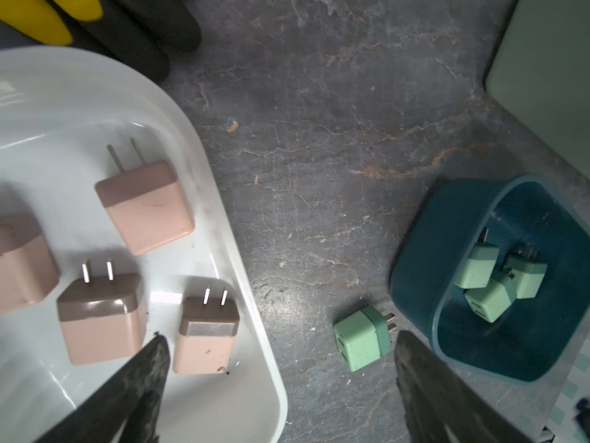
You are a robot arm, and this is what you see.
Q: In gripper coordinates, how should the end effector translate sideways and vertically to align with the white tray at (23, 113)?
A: left by 0.130 metres / up by 0.075 metres
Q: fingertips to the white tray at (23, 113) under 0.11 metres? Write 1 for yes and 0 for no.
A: 0
